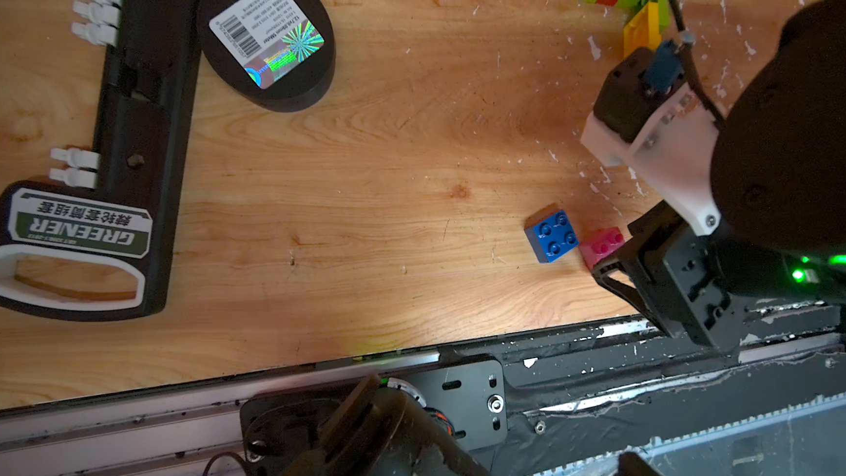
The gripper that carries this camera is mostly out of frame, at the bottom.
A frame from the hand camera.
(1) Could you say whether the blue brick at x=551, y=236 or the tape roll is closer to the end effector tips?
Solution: the blue brick
